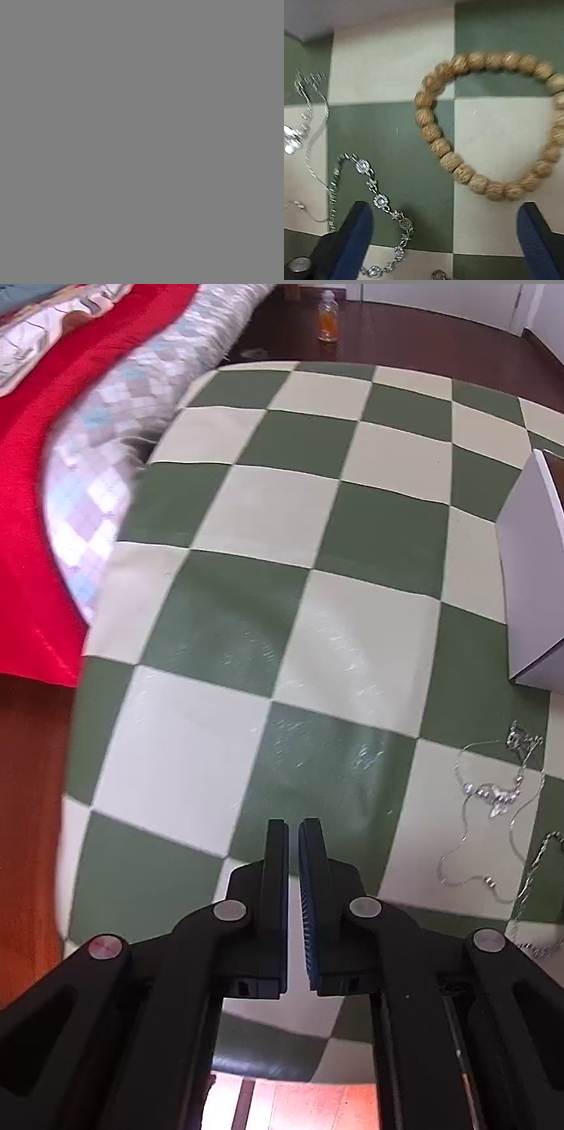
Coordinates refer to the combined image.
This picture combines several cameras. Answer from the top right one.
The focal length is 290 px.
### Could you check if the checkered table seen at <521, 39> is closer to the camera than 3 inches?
no

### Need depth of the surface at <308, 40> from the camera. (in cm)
Approximately 16.9 centimetres.

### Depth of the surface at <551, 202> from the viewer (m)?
0.127 metres or so.

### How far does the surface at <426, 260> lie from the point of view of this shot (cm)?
14.2 centimetres.

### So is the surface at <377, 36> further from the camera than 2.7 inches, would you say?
yes

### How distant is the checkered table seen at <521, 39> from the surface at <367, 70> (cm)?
Best guess: 8.5 centimetres.

